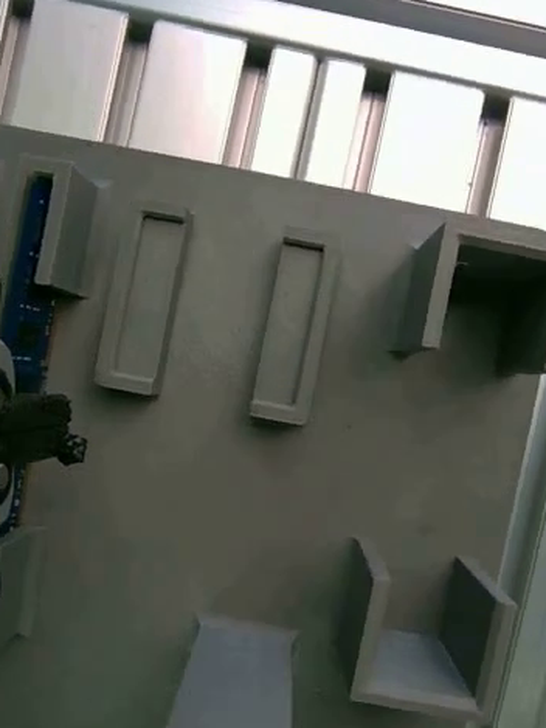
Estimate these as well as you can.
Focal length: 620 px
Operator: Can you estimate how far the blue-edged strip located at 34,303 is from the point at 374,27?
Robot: 140 millimeters
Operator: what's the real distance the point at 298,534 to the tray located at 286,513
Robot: 8 millimeters
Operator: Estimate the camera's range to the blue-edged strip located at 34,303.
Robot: 183 millimeters
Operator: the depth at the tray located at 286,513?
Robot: 194 millimeters
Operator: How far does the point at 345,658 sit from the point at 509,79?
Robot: 187 millimeters
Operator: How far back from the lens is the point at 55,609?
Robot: 198 millimeters
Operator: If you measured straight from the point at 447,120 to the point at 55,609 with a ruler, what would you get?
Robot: 204 millimeters
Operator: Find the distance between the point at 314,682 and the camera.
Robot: 194 millimeters
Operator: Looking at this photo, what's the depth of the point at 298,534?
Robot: 193 millimeters
